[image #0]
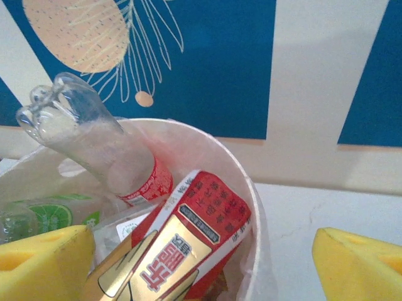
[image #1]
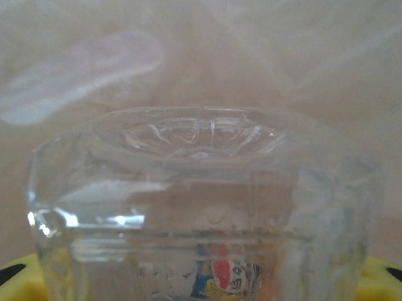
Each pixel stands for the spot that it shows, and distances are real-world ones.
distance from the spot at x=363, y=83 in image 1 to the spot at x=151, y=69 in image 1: 4 in
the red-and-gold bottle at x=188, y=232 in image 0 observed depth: 6 in
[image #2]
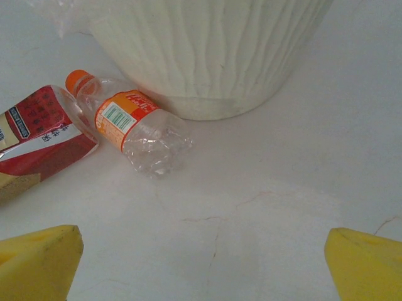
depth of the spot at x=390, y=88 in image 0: 14 in
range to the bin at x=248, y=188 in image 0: 8 in
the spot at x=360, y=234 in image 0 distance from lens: 18 in
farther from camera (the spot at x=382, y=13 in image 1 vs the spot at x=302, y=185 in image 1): The spot at x=302, y=185 in image 1
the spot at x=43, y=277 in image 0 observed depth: 3 in
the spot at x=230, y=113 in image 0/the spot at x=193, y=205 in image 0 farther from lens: The spot at x=230, y=113 in image 0
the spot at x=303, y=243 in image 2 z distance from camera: 9 in
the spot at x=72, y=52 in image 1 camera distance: 4 in
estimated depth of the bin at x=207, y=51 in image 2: 6 in
